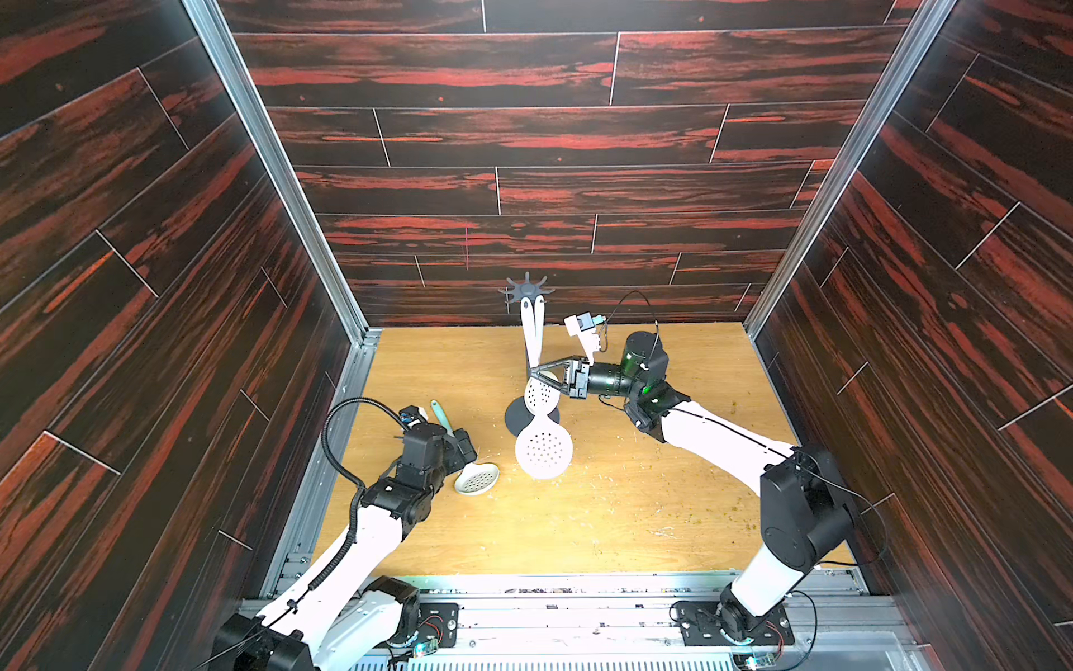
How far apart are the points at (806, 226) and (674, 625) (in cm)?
92.2
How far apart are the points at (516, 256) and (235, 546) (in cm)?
84.8
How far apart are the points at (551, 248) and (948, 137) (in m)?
0.728
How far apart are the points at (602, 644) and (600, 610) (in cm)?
5.8
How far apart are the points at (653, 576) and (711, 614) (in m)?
0.121
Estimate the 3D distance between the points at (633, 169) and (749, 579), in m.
0.792
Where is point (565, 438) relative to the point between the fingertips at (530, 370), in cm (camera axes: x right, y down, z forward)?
6.3, 12.3, 0.2
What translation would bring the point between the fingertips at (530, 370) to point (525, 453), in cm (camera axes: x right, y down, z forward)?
-0.9, 15.1, 1.1
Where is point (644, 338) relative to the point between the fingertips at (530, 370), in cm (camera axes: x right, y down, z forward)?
18.2, -5.1, -8.2
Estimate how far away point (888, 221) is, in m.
0.766
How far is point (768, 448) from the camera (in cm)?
50.9
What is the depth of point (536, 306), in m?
0.727
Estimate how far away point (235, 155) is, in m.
0.769
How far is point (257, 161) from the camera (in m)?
0.831
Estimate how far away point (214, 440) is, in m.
0.713
